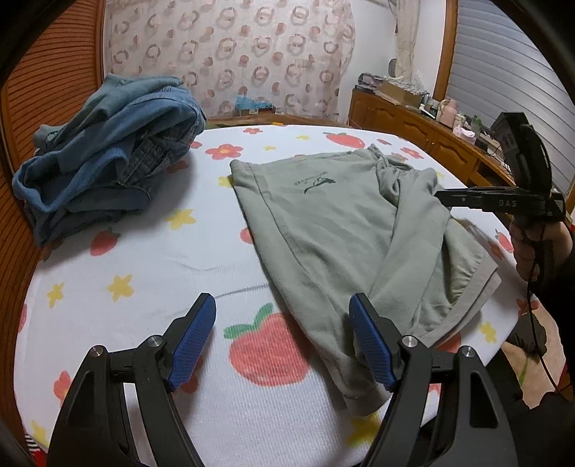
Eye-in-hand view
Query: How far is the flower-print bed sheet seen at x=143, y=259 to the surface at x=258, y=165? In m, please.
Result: 0.162 m
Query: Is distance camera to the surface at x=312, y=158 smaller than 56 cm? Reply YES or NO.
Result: YES
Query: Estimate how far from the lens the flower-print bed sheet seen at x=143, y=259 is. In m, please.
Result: 0.153 m
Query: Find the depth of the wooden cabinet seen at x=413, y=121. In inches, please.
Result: 50.0 in
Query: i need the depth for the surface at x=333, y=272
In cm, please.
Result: 15.0 cm
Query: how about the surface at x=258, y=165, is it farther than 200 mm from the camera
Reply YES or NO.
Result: YES
